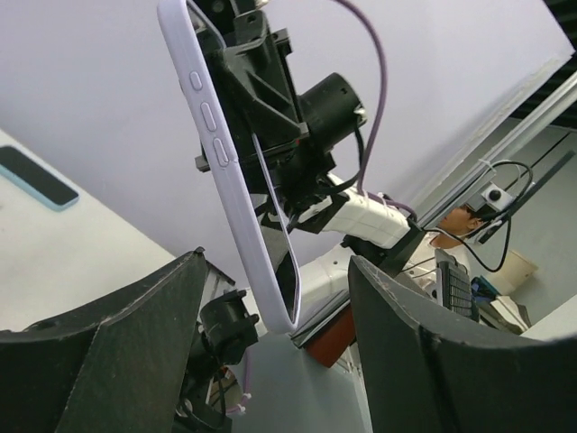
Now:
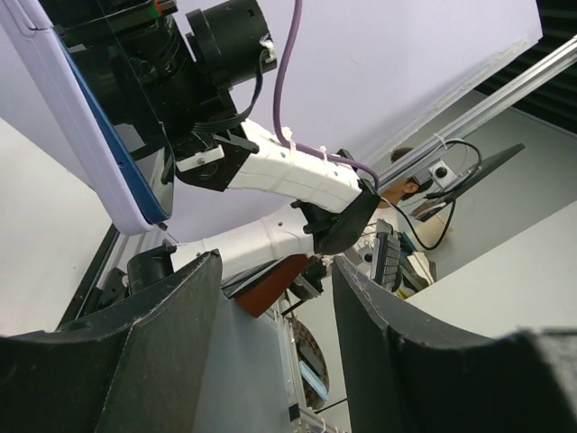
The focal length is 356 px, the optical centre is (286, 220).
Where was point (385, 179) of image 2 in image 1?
[436, 210]
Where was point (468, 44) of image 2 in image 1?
[496, 73]
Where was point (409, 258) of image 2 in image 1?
[493, 303]
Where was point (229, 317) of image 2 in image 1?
[301, 366]
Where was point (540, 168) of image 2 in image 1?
out of view
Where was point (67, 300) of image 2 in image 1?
hidden
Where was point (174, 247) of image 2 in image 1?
[244, 291]
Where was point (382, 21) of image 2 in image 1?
[407, 69]
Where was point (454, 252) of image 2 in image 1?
[546, 291]
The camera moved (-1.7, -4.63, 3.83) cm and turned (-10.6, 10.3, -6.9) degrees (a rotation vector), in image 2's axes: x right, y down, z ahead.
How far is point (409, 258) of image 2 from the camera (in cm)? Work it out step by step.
Match in image 1: (493, 303)
Lens distortion: small
Without the rotation = (493, 303) rotated by (10.6, -10.3, 6.9) degrees = (404, 250)
Disparity in y = 250 - 258 = -8 px, too small to triangulate
Depth by eye ~ 273.9 cm
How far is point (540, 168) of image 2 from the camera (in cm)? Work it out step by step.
Match in image 1: out of view, so can't triangulate
Depth by eye ~ 266.4 cm
